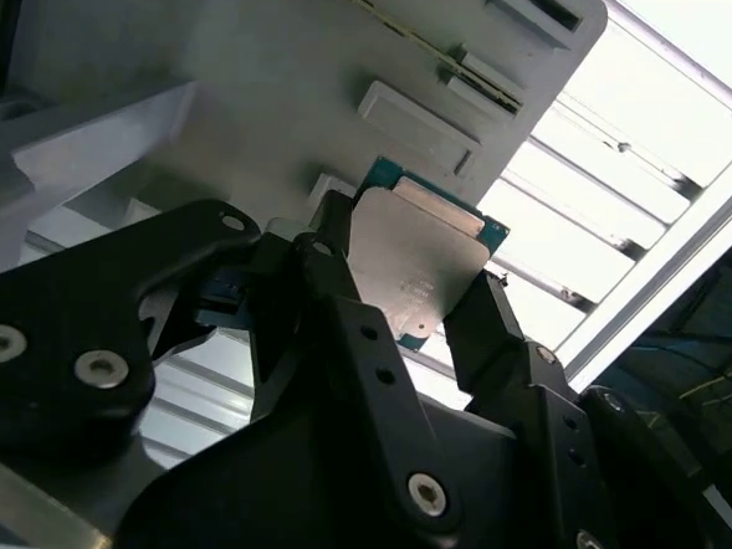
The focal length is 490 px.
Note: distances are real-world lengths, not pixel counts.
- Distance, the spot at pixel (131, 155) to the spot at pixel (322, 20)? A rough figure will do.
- 4 inches.
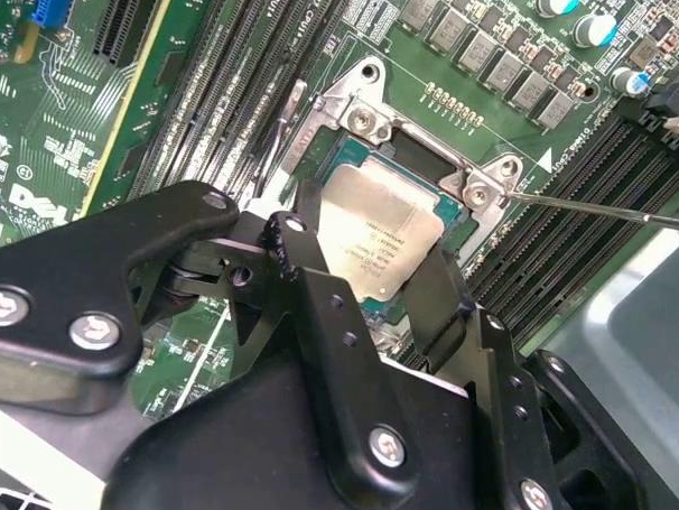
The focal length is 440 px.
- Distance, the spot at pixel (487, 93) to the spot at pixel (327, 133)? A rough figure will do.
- 2 inches.
